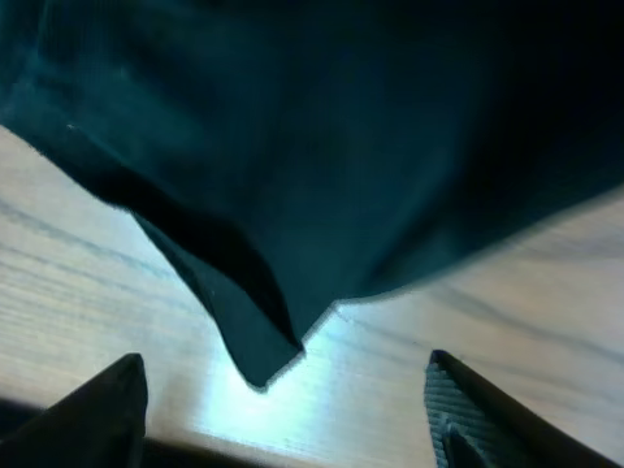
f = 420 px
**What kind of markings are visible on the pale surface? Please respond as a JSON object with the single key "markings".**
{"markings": "wood grain lines"}

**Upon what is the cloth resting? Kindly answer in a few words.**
On a light wooden surface

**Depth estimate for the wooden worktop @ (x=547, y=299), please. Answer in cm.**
Around 14.9 centimetres.

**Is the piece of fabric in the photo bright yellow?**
No, the fabric is a dark blue-green colour.

